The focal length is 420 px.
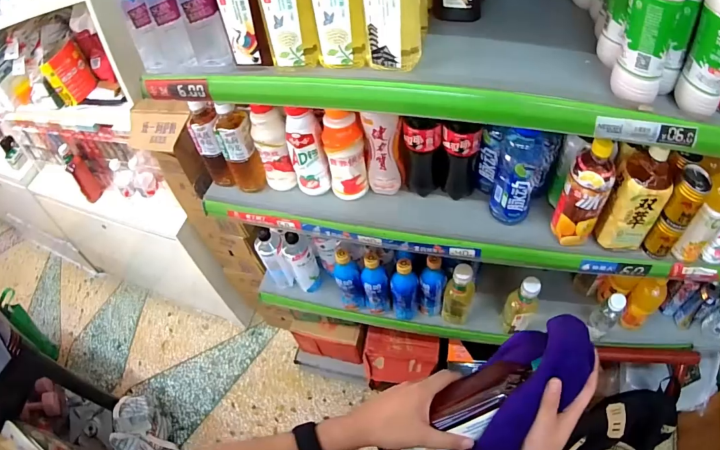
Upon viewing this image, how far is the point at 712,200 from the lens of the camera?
1.484ft

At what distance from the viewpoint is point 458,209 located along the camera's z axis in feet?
2.27

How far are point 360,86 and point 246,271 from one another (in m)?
0.94

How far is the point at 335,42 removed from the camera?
44.9 centimetres

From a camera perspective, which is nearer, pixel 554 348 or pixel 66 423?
pixel 554 348

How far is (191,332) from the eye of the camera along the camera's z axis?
1.55 m

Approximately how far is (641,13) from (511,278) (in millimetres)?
662

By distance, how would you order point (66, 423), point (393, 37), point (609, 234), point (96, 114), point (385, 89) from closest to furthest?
point (393, 37)
point (385, 89)
point (609, 234)
point (96, 114)
point (66, 423)

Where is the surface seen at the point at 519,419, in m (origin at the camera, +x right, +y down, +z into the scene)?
(0.155, 0.199, 0.360)

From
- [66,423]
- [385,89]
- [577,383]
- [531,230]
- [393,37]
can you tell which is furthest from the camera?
[66,423]

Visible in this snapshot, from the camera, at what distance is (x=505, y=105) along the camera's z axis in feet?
1.48

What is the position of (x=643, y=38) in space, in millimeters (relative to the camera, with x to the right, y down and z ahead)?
(296, -184, 322)

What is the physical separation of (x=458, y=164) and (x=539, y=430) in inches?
16.89

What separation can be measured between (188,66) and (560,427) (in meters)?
0.64

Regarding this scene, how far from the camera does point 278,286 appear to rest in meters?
1.04

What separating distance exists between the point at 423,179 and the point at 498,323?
431 mm

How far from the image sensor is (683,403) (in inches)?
35.70

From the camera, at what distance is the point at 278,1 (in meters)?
0.41

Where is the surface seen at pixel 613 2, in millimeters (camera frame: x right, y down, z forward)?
(304, -255, 371)

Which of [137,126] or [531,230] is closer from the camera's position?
[531,230]

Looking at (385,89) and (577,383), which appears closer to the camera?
(577,383)

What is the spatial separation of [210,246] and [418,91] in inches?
38.28

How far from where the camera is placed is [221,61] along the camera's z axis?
1.660 ft
